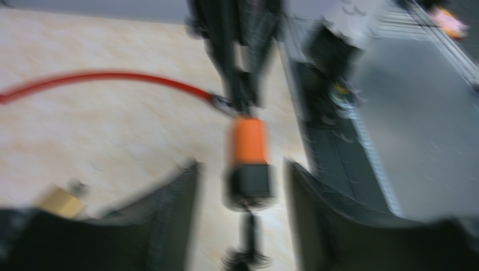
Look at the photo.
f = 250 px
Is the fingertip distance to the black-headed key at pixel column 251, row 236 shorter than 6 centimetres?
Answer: Yes
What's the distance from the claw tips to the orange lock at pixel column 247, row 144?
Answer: About 3.5 centimetres
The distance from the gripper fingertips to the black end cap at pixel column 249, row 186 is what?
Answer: About 4.2 centimetres
